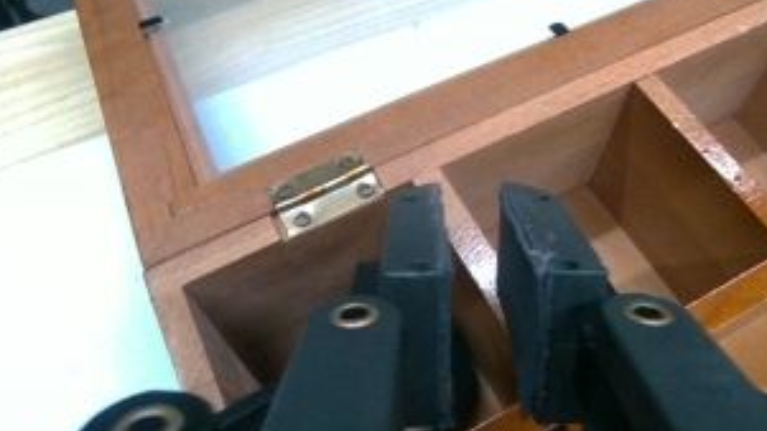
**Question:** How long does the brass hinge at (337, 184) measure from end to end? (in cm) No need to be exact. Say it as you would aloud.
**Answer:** Three centimetres

